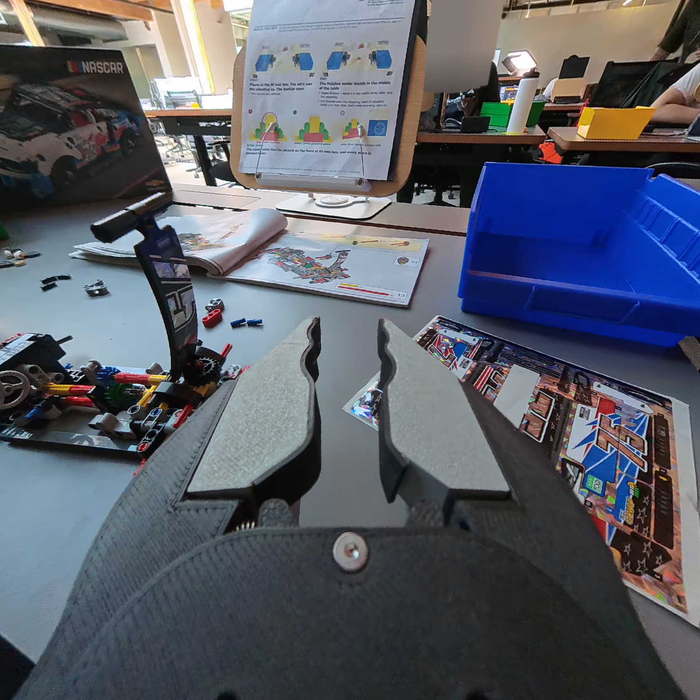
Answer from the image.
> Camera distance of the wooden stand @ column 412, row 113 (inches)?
Close to 18.5 inches.
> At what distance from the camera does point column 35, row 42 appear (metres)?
Roughly 4.754 metres from the viewpoint.
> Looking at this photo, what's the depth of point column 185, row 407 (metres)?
Close to 0.199 metres.
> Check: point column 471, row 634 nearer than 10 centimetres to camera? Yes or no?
Yes
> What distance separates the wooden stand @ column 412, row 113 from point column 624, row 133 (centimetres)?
Roughly 140.7 centimetres in a straight line.
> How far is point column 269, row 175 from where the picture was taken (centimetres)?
Its depth is about 52.4 centimetres.
